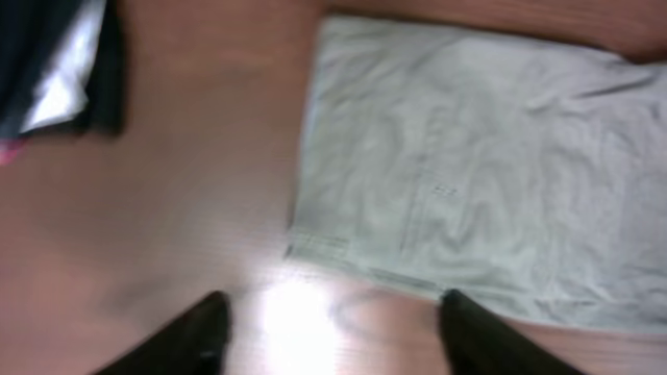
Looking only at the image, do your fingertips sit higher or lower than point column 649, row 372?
higher
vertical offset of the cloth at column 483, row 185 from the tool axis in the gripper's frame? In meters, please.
0.064 metres down
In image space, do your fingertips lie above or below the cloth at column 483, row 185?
below
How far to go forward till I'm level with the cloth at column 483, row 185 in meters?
0.212 metres
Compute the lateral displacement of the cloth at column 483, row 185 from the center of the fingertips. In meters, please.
0.136 metres to the right
